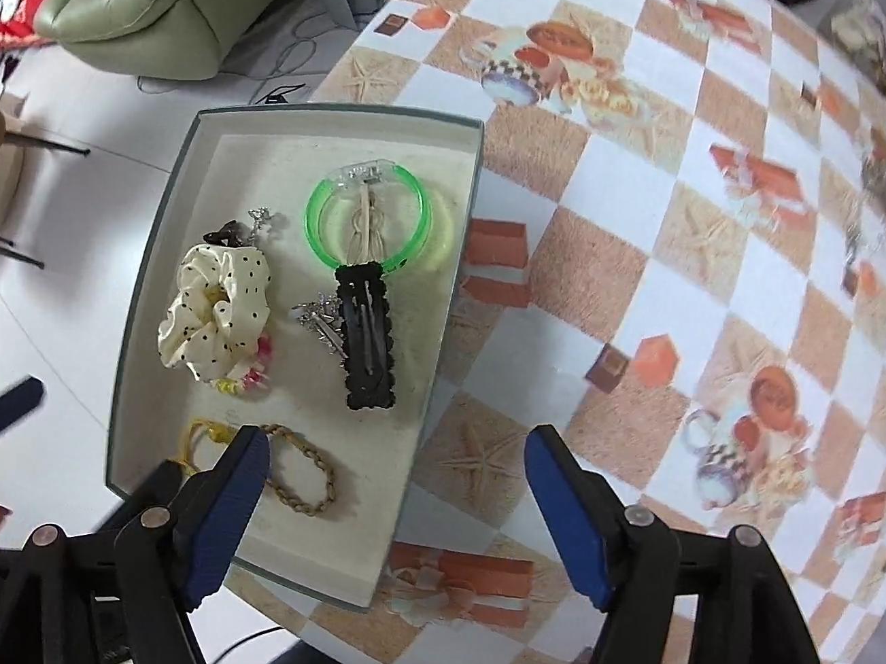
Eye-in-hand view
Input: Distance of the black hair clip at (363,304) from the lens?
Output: Approx. 233 mm
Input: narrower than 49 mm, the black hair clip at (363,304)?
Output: Yes
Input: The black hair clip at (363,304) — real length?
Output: Approx. 79 mm
